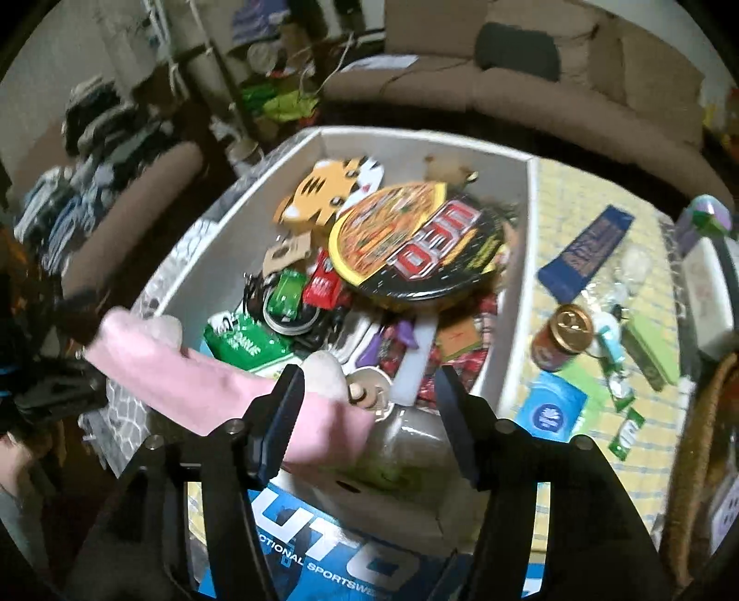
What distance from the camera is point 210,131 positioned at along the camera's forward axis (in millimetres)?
882

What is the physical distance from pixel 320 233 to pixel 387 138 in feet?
0.555

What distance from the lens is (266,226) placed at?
1.175 feet

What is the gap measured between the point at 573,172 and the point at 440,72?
76.3 centimetres

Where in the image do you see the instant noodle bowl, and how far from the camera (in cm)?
(416,250), 25.1 cm

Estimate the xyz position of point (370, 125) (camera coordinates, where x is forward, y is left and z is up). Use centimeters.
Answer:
(106.1, -1.8, 73.8)

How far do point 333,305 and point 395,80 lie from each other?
103.3 centimetres

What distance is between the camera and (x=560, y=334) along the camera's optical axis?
0.721 feet

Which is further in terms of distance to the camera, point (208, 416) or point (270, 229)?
point (270, 229)

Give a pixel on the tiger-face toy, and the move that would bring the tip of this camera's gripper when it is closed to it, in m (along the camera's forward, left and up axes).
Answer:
(324, 194), offset (0.234, 0.057, 0.176)

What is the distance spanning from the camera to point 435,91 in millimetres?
823

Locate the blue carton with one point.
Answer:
(324, 550)

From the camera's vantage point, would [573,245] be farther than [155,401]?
Yes

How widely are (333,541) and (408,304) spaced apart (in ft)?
0.666

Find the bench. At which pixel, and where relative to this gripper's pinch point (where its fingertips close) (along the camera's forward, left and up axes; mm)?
[578,208], offset (238, -358, 189)

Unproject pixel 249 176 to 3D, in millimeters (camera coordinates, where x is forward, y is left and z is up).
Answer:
(551, 257, 269)

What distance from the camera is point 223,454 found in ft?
0.213

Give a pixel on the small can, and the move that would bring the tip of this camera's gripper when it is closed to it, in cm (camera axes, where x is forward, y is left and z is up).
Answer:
(561,338), offset (8.8, -18.0, 0.0)

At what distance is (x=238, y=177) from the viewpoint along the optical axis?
42.18 inches

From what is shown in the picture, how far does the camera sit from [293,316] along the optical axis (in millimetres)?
278

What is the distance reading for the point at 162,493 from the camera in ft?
0.151

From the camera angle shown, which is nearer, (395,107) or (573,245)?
(573,245)
